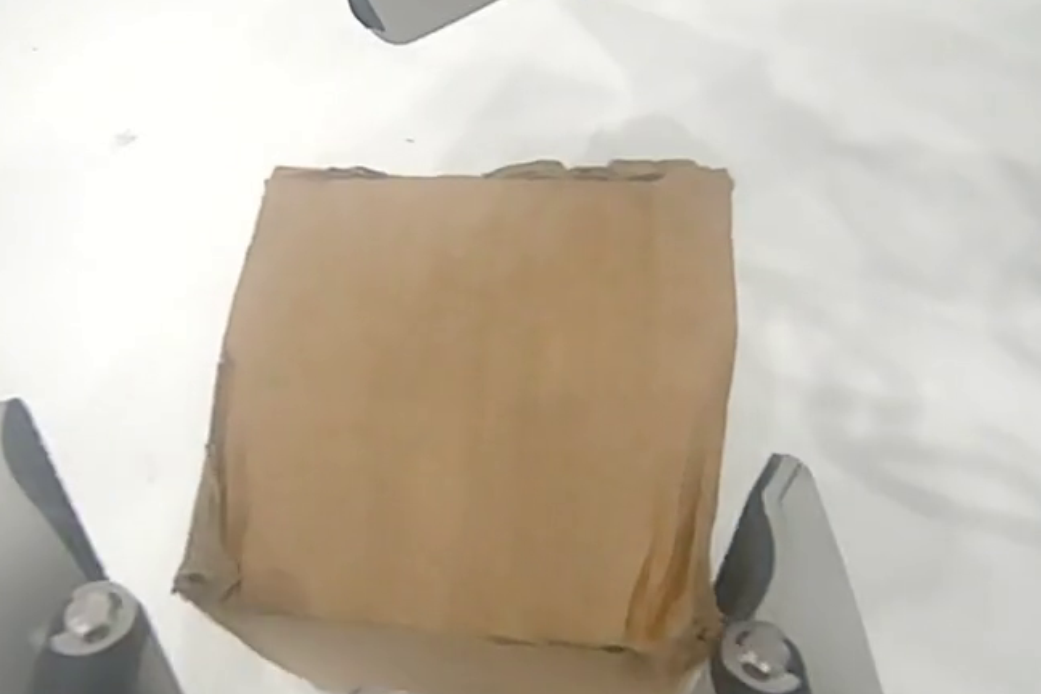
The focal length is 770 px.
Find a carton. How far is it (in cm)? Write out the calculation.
Position in the image: (473, 439)
Edge pixels: (210, 414), (722, 448)
Span in the image = √((722 − 210)² + (448 − 414)²) = 513 px
True span ≈ 7.5 cm
Depth = focal length × true span / span in the image = 770 × 7.5 / 513 = 11.3 cm
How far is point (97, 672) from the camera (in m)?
0.084
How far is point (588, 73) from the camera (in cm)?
25.8
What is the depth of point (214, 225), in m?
0.253
